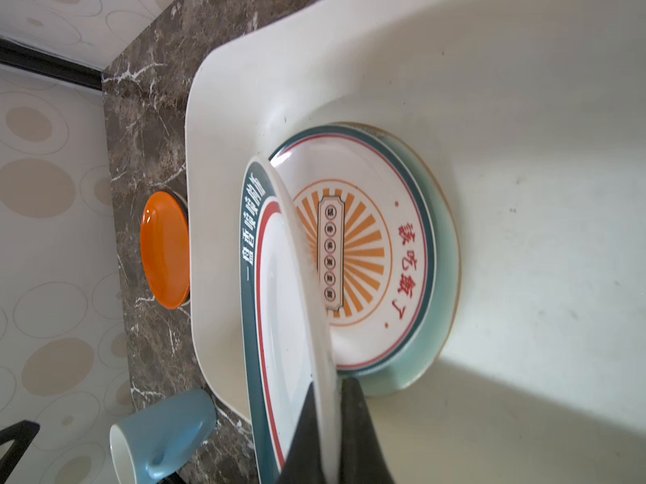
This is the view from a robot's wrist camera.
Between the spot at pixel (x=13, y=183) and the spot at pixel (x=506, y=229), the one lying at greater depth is the spot at pixel (x=13, y=183).
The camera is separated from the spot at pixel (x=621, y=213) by 124 millimeters.
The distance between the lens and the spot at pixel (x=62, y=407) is 593 millimeters.
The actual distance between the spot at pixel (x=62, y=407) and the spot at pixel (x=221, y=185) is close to 670 millimeters.
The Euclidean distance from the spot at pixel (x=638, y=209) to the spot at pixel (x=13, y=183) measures 826 millimeters.
